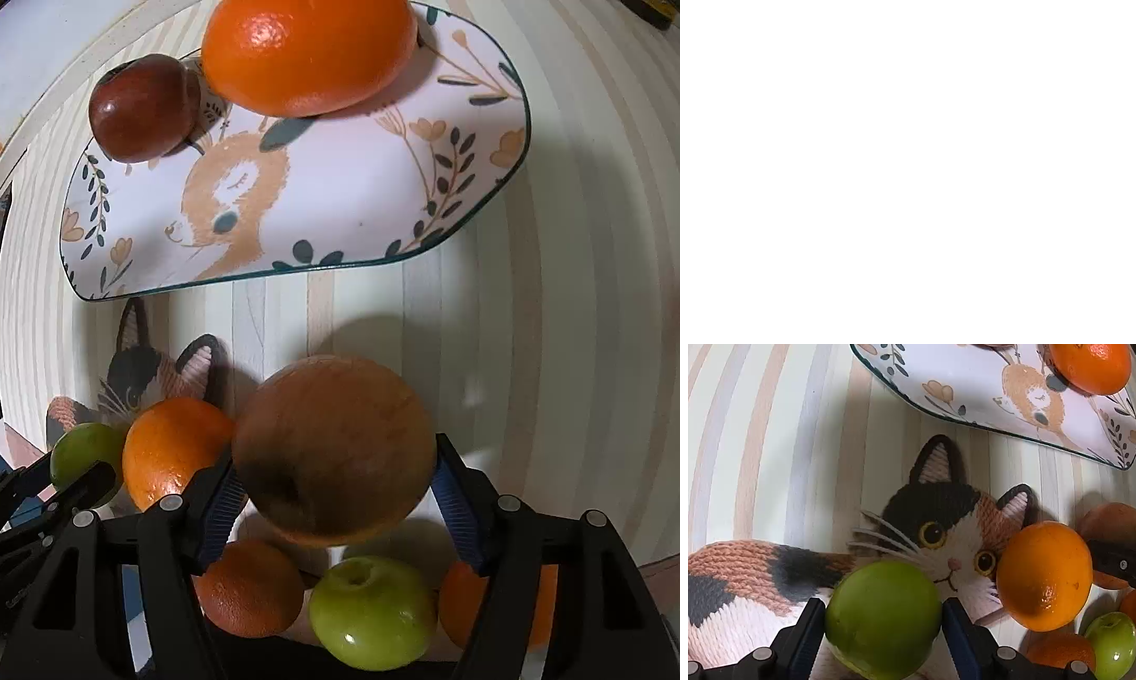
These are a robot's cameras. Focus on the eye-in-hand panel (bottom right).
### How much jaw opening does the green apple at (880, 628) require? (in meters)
About 0.048 m.

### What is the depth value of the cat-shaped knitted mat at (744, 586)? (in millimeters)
About 143 mm from the camera.

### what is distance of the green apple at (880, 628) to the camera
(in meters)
Somewhere near 0.095 m.

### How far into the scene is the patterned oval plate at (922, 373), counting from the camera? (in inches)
About 5.8 in from the camera.

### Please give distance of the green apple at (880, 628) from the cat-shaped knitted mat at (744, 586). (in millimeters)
It comes to 97 mm.

